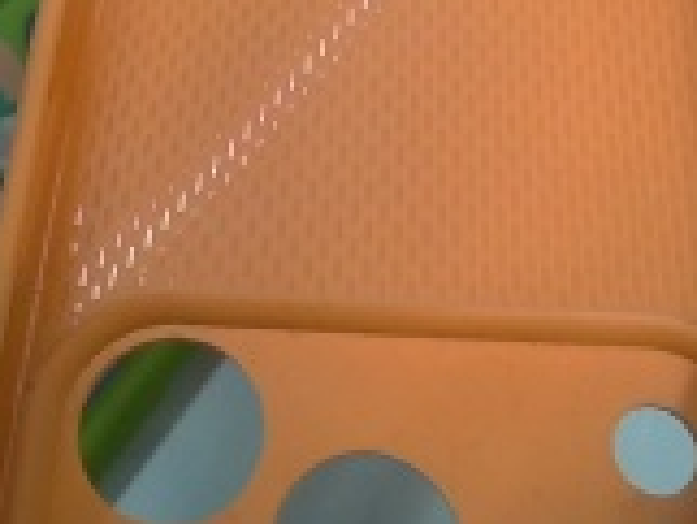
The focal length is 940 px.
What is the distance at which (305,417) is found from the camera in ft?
0.261

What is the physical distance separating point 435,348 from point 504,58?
0.098ft

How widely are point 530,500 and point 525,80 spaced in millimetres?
39

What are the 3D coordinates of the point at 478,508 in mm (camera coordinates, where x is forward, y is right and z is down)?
(78, 10, 19)

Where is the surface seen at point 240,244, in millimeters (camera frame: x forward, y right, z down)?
(84, -10, -2)

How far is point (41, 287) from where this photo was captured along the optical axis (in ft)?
0.269

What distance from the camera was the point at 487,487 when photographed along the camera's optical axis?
0.078m

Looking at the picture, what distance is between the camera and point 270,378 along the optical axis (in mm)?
80

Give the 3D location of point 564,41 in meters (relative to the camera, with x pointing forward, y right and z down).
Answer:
(0.092, 0.021, -0.022)

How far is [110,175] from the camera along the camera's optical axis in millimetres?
85

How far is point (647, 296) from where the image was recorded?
0.084 metres

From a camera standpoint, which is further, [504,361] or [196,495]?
[196,495]

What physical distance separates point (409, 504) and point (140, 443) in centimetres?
4.7

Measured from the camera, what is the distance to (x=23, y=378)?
0.080m

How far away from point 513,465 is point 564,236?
2.1 cm

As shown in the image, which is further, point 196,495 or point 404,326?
point 196,495

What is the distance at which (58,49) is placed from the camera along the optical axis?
3.33 inches

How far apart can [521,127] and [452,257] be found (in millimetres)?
15

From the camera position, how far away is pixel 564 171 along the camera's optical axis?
0.286 feet

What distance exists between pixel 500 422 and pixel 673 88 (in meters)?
0.037
